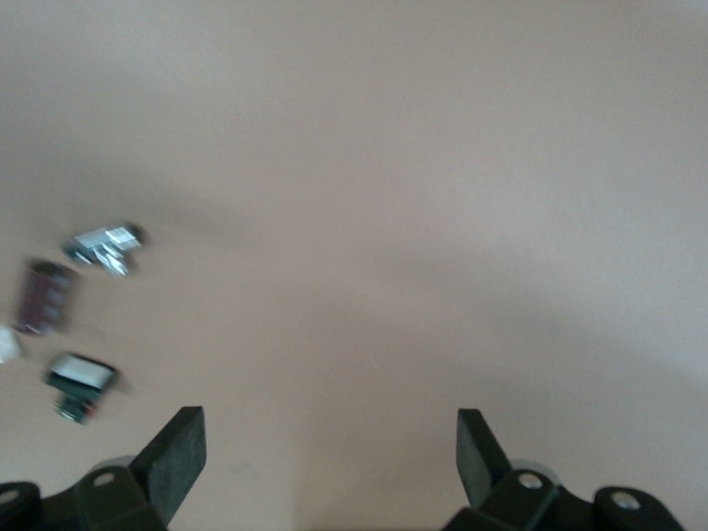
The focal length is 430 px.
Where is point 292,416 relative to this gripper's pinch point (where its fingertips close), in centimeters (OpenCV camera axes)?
(-5.6, 8.8, 27.5)

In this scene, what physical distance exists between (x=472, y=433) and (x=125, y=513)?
9.3cm

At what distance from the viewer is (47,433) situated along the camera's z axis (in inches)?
16.74

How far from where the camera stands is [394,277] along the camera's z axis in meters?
0.406

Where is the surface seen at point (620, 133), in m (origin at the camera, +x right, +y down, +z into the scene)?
(0.237, -0.124, 0.384)

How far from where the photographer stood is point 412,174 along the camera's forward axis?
0.381 metres

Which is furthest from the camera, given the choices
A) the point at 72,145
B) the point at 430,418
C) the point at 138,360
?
the point at 430,418

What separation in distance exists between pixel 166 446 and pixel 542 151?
1.236 ft

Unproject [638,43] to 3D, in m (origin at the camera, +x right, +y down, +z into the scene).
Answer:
(0.241, -0.194, 0.364)

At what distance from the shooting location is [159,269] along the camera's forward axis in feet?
1.275

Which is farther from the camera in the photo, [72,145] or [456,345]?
[456,345]

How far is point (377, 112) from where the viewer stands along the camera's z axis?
14.38 inches

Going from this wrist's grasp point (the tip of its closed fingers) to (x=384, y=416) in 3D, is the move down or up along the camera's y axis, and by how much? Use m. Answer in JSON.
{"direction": "down", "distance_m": 0.090}

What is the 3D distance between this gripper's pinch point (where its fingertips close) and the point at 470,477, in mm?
56

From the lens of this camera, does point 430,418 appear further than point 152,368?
Yes

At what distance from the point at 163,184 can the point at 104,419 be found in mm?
247

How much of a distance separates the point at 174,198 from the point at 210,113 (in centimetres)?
8.0

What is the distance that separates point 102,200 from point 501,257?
364 mm

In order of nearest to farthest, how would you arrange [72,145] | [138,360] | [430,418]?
[72,145] → [138,360] → [430,418]

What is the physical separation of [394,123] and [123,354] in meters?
0.332

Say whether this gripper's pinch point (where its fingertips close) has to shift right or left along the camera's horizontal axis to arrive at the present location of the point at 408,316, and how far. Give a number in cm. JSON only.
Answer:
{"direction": "right", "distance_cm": 6.0}

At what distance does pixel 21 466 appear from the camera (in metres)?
0.433

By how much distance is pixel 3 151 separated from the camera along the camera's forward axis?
1.160ft

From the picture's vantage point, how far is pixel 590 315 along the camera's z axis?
432 mm

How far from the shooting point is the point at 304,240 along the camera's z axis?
391mm

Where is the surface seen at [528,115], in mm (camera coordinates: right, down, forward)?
(150, -136, 374)

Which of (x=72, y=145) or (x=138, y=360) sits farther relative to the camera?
(x=138, y=360)
